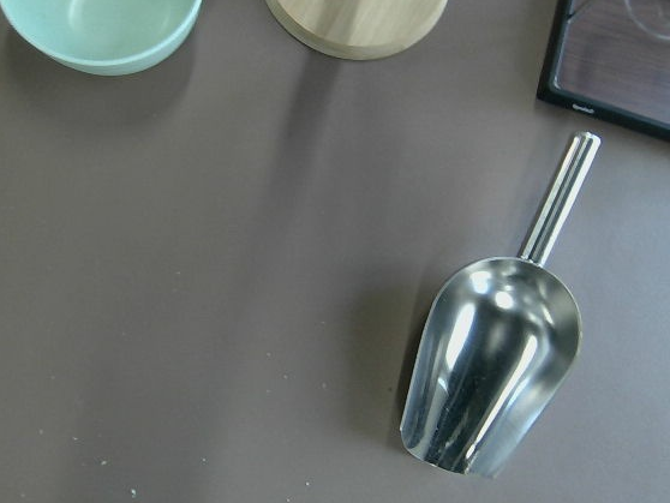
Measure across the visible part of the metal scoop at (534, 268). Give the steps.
Real size ≈ 23.7 cm
Endpoints: (436, 465), (599, 140)
Apparent size = sqrt((599 - 436)^2 + (465 - 140)^2) = 364 px
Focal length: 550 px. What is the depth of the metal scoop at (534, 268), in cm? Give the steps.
Depth = focal length * real size / apparent size = 550 * 23.7 / 364 = 35.8 cm
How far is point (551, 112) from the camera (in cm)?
42.4
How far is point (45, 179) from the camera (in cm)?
38.9
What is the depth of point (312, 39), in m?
0.414
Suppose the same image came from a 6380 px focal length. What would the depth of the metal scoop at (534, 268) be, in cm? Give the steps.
Depth = focal length * real size / apparent size = 6380 * 23.7 / 364 = 415.4 cm
